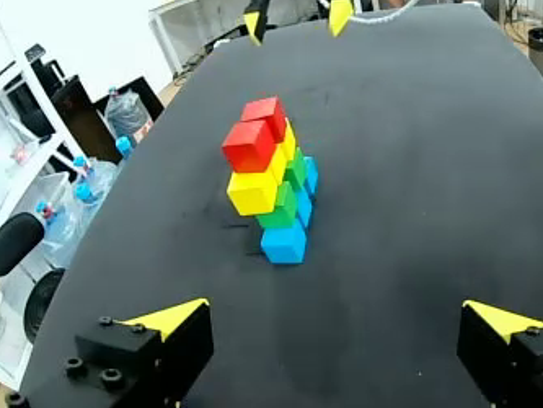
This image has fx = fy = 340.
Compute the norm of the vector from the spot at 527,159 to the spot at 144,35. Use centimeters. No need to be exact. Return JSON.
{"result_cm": 300}
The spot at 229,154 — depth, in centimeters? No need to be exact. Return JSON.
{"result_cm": 27}
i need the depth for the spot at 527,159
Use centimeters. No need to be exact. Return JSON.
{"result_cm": 29}
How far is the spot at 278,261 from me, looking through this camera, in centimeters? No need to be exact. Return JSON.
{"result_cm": 32}
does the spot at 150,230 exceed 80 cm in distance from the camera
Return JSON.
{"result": false}
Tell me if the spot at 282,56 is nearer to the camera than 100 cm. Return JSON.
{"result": true}
